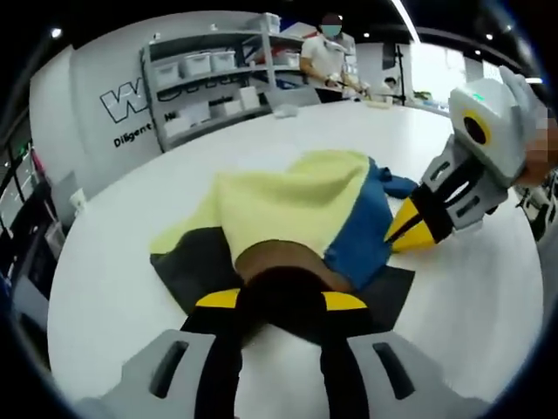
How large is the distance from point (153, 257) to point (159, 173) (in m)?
0.419

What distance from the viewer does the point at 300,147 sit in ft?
1.366

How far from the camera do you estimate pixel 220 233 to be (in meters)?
0.142

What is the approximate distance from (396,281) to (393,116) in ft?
3.212

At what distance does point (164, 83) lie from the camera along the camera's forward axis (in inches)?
48.34

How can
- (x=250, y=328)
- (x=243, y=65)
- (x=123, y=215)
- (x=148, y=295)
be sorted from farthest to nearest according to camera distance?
(x=243, y=65) > (x=123, y=215) > (x=148, y=295) > (x=250, y=328)

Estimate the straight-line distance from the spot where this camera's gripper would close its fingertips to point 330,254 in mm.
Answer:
46

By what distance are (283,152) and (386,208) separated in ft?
0.916

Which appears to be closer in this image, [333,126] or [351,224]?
[351,224]

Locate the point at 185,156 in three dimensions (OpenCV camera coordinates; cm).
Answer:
(-32.3, -17.5, 54.0)

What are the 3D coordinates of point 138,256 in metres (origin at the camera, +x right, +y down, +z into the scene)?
(-0.197, 0.064, 0.190)

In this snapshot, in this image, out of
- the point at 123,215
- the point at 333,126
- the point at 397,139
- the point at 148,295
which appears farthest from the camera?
the point at 333,126

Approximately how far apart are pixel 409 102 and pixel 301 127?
2.935 metres

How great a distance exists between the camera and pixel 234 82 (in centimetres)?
225.4

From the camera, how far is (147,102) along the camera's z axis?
4.996 feet

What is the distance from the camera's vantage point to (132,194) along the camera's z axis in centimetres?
37.6

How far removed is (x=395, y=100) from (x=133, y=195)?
2.309 meters

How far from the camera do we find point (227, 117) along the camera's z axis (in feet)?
6.180

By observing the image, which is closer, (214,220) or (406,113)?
(214,220)

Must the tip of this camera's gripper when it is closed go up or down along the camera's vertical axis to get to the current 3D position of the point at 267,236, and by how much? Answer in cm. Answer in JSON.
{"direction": "up", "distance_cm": 3.4}

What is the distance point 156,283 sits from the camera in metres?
0.156

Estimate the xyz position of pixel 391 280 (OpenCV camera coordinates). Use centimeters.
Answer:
(9.1, 6.0, 12.8)

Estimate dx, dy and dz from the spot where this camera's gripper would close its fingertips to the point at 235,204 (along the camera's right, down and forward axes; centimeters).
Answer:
(-3.5, -5.4, 2.1)

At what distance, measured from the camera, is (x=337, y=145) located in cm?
41.0

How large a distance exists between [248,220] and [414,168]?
12.83 inches

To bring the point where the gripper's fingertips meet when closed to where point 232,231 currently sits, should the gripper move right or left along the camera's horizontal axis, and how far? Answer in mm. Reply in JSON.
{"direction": "left", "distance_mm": 32}

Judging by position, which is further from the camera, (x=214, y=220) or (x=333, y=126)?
(x=333, y=126)
